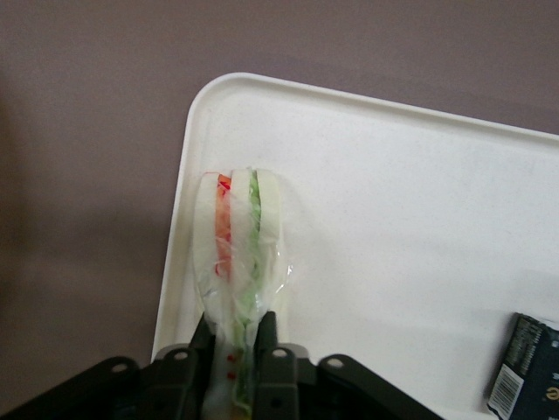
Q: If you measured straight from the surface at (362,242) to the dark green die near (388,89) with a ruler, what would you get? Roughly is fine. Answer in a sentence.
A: This photo doesn't show any dark green die.
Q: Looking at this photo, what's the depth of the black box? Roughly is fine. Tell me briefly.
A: 9 inches.
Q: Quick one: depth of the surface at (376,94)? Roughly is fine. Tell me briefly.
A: Approximately 9 inches.
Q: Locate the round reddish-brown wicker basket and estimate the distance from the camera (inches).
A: No round reddish-brown wicker basket in view, so I can't say.
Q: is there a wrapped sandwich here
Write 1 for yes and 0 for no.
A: 1
